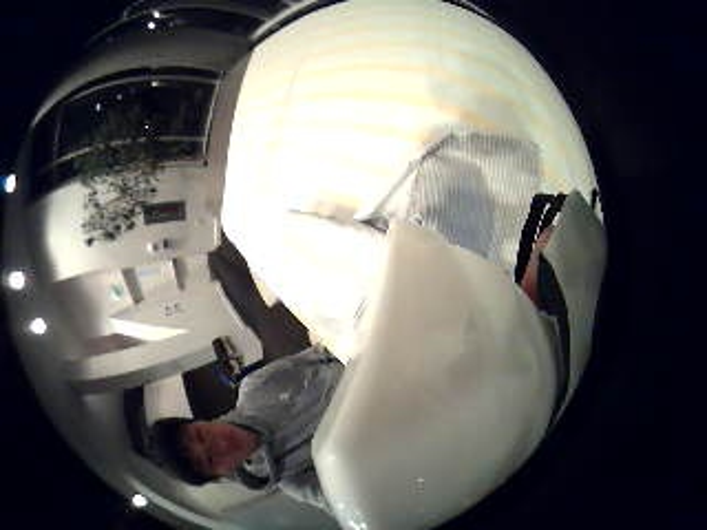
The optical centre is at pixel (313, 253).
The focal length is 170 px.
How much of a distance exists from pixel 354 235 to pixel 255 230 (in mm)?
418

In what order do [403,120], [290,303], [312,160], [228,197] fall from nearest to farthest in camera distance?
[403,120] < [312,160] < [290,303] < [228,197]

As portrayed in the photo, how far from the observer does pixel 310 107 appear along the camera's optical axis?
0.961ft

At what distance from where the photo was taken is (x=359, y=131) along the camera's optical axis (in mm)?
238

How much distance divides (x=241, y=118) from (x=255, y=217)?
409 mm

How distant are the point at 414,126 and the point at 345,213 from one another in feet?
0.57

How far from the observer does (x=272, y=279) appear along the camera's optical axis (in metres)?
0.52

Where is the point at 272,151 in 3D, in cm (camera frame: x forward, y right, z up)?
(40.7, -10.9, 27.3)

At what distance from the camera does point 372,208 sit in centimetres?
21.3

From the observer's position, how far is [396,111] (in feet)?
0.61

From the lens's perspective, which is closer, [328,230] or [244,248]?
[328,230]

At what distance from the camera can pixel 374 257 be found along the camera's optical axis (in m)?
0.20

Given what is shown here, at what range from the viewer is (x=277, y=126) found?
1.244ft

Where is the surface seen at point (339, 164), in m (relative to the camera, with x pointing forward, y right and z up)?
(0.279, 0.044, 0.157)

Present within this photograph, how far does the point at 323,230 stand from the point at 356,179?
10.8cm

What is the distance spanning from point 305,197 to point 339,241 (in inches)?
6.70

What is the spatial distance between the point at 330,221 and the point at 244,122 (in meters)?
0.59

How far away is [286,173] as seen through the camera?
385 mm

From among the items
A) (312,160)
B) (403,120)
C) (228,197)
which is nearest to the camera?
(403,120)

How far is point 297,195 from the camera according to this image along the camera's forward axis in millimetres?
371

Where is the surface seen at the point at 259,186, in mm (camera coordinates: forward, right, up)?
(482, -163, 201)

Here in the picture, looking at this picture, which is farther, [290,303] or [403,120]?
[290,303]

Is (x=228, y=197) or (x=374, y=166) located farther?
(x=228, y=197)
